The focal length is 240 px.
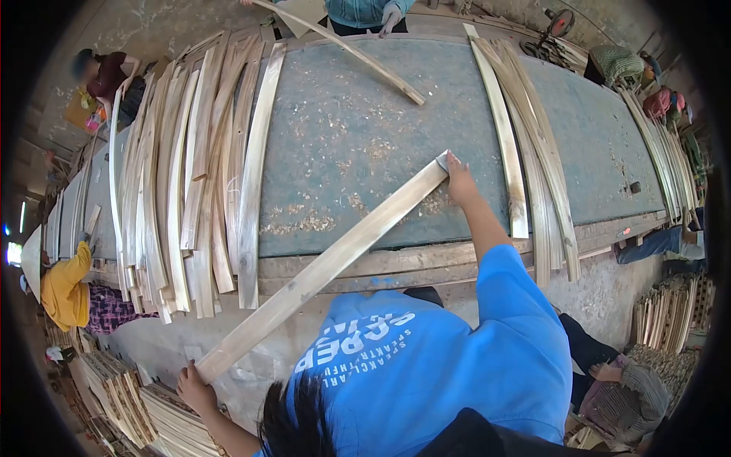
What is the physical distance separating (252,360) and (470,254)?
5.107ft

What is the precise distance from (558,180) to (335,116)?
0.743m

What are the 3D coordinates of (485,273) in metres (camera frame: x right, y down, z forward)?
(0.212, 0.080, 0.367)

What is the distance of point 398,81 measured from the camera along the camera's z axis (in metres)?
0.595

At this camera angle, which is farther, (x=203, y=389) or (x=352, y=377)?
(x=203, y=389)

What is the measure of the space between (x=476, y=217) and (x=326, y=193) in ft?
1.252

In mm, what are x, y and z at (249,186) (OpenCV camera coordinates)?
(-322, -116, 594)

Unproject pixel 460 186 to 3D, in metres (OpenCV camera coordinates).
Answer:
(0.227, -0.098, 0.513)

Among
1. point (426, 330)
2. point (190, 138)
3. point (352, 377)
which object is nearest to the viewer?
point (352, 377)

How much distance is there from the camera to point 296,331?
1.311m

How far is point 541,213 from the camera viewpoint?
546 mm

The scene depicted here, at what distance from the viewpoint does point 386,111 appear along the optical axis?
2.129 ft

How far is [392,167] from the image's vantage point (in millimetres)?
621

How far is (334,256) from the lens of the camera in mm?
497

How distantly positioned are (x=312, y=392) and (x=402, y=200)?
448 mm

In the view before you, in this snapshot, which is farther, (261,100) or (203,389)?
(261,100)

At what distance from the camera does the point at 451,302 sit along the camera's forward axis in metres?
1.302

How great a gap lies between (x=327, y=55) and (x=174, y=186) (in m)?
0.725

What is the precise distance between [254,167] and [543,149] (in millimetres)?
905

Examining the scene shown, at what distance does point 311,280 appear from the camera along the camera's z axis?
0.477m

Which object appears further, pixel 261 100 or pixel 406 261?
pixel 261 100

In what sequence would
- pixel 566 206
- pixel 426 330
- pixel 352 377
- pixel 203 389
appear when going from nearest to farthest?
pixel 352 377 < pixel 426 330 < pixel 203 389 < pixel 566 206

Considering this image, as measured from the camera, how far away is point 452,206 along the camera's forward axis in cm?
59.9
